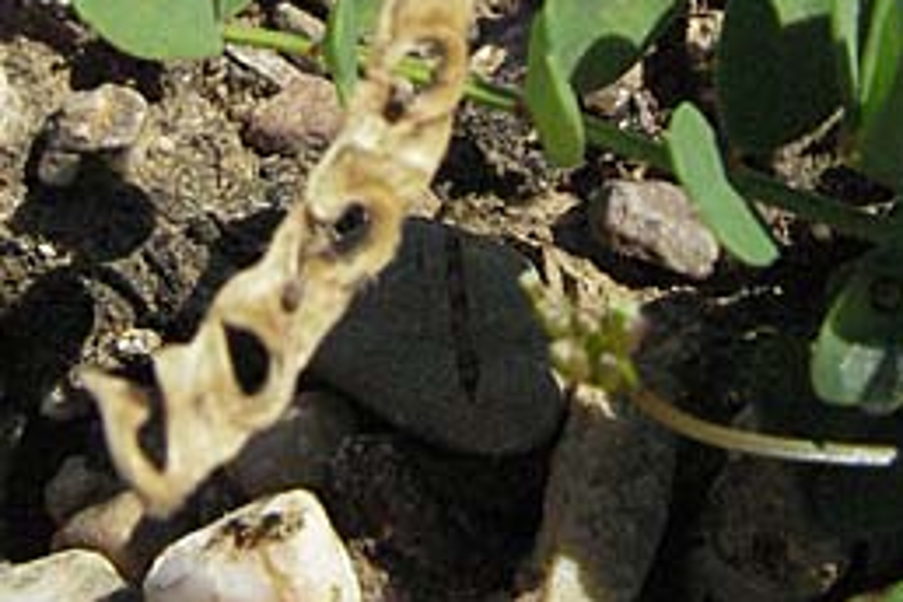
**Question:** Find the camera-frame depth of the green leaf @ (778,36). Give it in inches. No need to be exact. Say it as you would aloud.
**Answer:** seven inches

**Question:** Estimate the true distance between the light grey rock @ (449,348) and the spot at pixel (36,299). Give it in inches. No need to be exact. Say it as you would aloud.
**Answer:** one inch

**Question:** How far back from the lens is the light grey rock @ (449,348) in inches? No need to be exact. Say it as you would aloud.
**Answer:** seven inches

